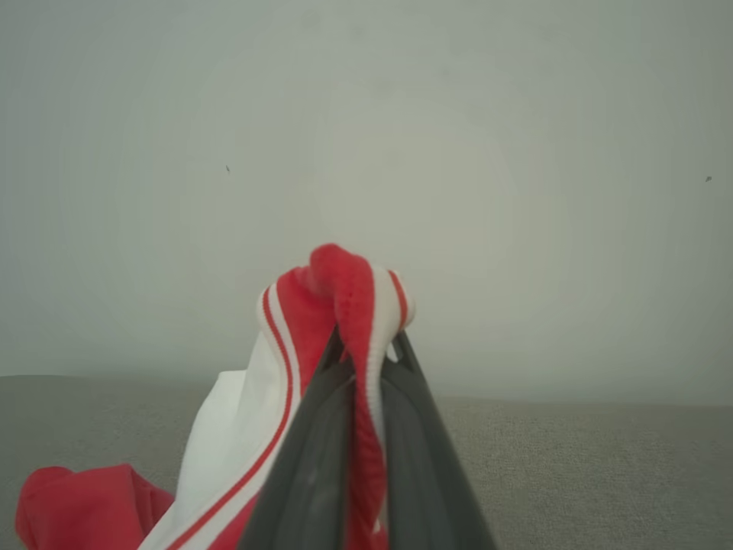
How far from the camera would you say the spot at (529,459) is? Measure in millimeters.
about 277 millimeters
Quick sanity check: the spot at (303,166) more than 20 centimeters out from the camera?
yep
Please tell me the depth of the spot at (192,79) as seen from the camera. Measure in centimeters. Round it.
about 39 centimeters
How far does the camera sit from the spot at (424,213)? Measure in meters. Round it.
about 0.41 meters
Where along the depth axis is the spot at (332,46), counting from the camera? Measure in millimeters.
about 368 millimeters
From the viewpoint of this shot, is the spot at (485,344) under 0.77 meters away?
yep
